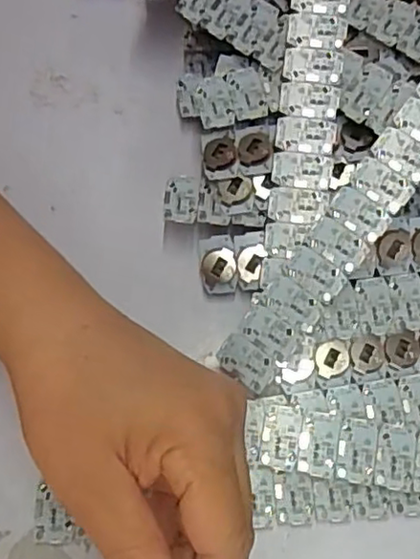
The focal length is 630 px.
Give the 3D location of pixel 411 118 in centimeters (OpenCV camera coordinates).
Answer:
(9.9, -7.9, 30.5)

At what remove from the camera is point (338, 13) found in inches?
12.76

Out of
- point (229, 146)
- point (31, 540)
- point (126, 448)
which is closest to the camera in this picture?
point (126, 448)

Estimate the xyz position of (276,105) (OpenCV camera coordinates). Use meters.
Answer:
(0.036, -0.093, 0.337)

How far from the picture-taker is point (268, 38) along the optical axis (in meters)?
0.339

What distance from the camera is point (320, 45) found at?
324 mm

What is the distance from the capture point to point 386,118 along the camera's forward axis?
31.4 cm

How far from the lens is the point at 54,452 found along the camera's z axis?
0.717 feet

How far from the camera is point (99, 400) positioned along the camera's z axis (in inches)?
8.43

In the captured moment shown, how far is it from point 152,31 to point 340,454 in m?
0.296

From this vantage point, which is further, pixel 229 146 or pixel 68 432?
pixel 229 146

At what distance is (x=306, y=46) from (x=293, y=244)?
103 millimetres

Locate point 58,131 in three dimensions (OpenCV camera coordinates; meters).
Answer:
(-0.091, -0.089, 0.390)

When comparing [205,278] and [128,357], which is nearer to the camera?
[128,357]

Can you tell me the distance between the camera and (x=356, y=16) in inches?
13.02

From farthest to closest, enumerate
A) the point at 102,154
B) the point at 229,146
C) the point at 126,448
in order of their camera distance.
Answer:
1. the point at 102,154
2. the point at 229,146
3. the point at 126,448

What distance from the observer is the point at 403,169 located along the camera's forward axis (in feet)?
0.995

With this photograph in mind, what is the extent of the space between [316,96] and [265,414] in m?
0.162

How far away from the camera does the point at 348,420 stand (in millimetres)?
300

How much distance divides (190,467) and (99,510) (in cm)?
3.7

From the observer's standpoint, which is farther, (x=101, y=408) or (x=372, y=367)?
(x=372, y=367)

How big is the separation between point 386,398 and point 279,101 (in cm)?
16.1

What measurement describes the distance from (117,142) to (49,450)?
0.718 feet
